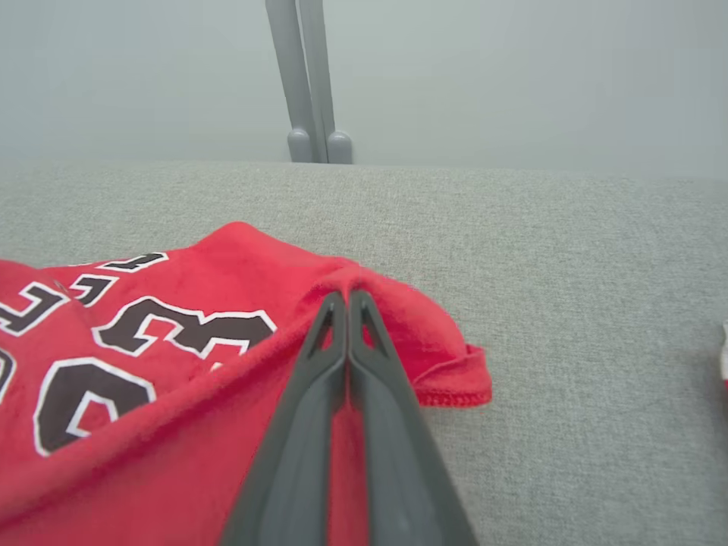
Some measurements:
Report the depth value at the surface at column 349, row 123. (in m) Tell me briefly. Its depth is about 0.581m.
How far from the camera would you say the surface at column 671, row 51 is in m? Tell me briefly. Close to 0.458m.
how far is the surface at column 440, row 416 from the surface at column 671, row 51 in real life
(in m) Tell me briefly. Best guess: 0.549m.
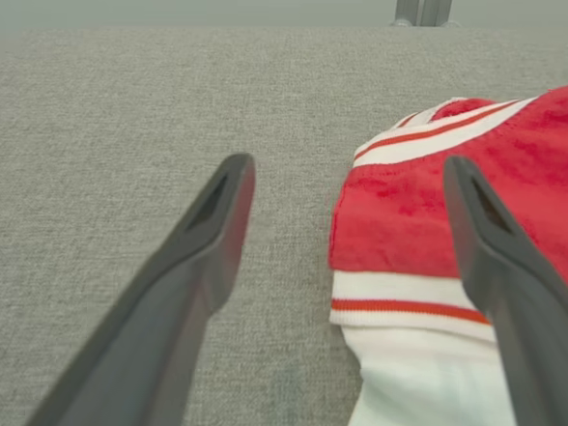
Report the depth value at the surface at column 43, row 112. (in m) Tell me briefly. Its depth is about 0.261m.
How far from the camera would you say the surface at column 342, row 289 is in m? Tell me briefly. Close to 0.160m.
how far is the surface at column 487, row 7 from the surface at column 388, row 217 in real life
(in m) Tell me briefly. Best guess: 0.577m.
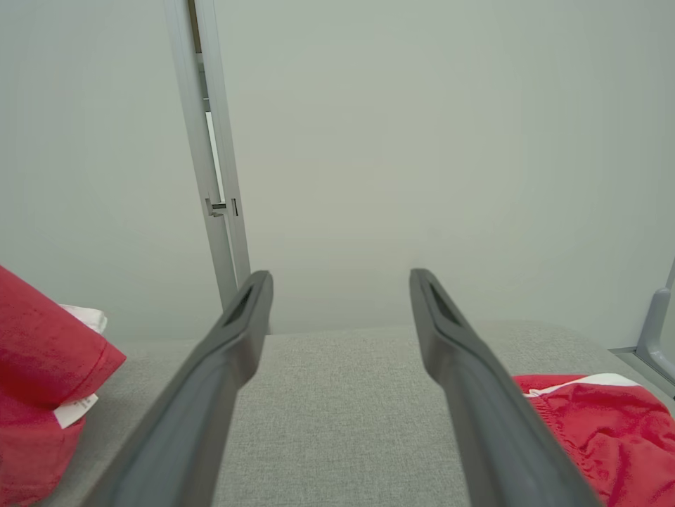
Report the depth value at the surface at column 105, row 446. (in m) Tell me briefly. Its depth is about 0.291m.
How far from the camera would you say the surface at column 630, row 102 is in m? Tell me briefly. Close to 0.652m.
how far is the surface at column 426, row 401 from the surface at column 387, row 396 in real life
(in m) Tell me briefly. Best guess: 0.037m.
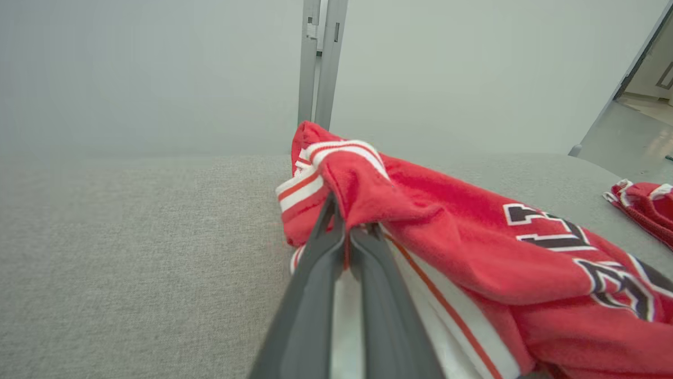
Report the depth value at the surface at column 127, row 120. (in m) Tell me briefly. Its depth is about 0.538m.
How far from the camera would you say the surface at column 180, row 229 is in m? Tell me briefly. Close to 0.220m.
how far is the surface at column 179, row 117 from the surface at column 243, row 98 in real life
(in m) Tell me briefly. Best guess: 0.138m.
